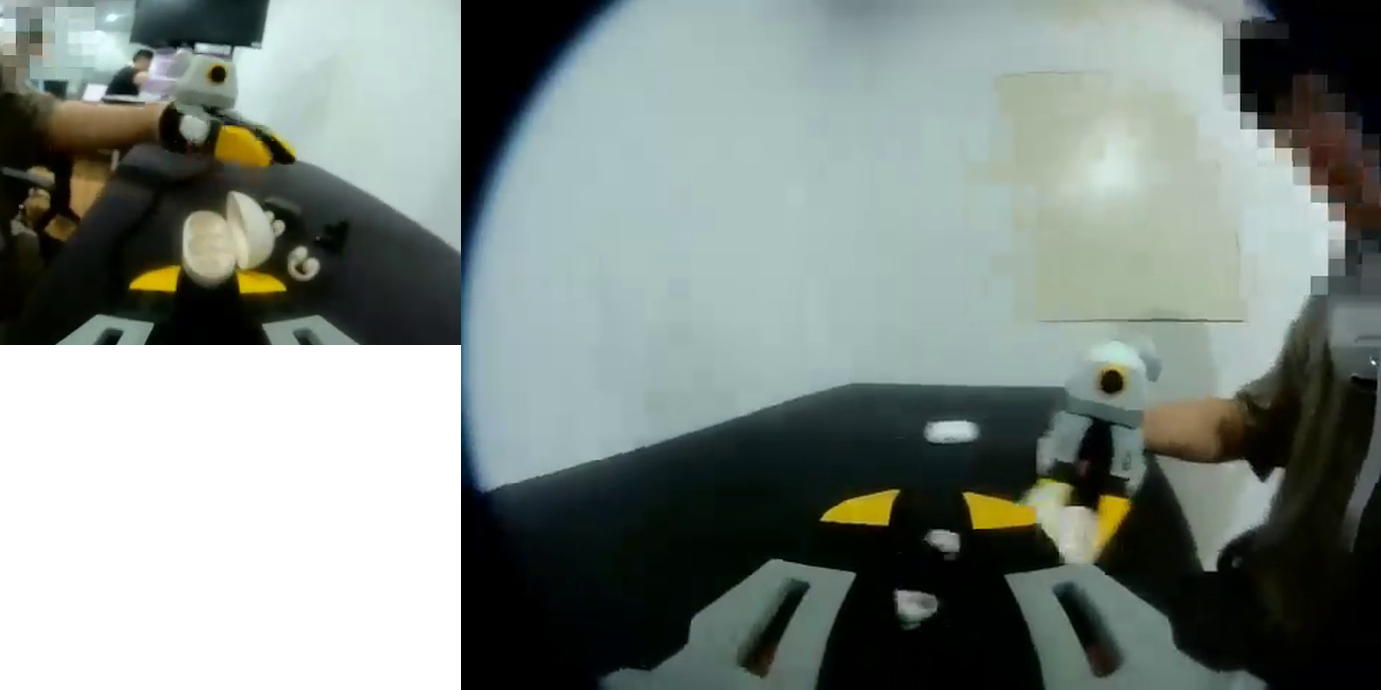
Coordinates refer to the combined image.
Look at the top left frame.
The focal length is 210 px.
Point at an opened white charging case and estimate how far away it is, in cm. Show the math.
Pixel: (223, 238)
Endpoints: (183, 263), (266, 217)
Size in the image = sqrt((266 - 183)^2 + (263 - 217)^2) = 95 px
Real size ≈ 5.1 cm
Distance = focal length * real size / size in the image = 210 * 5.1 / 95 = 11.3 cm
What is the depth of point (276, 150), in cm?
18.5
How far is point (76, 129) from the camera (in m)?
0.29
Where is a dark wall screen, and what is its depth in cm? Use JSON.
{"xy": [202, 9], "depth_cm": 63.1}
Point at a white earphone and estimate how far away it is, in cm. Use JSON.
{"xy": [302, 264], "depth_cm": 14.5}
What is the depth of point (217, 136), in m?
0.19
